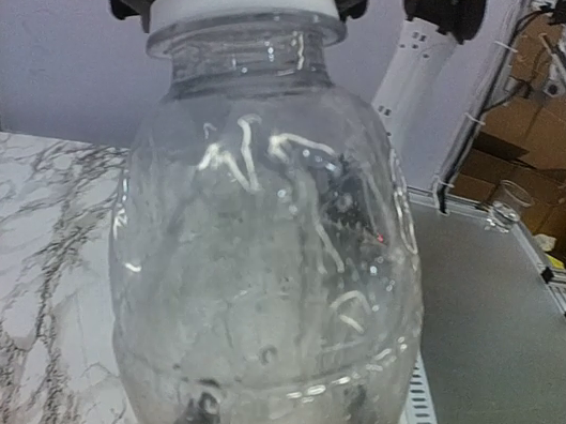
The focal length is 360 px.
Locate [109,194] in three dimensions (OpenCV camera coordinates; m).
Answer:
(-0.267, -0.028, 0.513)

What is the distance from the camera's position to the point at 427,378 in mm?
376

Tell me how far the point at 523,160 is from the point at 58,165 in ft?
7.814

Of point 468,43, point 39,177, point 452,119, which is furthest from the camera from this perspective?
point 452,119

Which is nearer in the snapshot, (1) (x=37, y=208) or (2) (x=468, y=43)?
(1) (x=37, y=208)

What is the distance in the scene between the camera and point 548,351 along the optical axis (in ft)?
1.451

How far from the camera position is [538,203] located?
2.127 m

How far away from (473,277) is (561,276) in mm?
257

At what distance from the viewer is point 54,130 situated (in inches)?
26.16

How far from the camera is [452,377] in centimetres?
38.2

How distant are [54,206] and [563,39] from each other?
898 millimetres

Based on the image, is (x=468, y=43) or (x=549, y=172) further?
(x=549, y=172)

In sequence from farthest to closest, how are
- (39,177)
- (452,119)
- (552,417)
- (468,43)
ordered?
(452,119), (468,43), (39,177), (552,417)

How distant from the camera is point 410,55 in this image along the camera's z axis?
0.386 m

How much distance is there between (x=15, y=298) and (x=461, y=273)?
0.647m

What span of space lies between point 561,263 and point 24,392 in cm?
310.1

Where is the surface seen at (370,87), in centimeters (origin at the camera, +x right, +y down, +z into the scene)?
(16.4, -23.3, 63.6)

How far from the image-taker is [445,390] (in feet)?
1.200

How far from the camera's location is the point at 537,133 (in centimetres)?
182.7

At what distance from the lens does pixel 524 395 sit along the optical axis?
1.217 feet

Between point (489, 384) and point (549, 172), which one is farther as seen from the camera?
point (549, 172)

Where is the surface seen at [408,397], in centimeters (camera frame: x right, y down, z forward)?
(14.1, 20.7, 35.2)

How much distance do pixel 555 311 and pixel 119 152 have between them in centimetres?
86.7
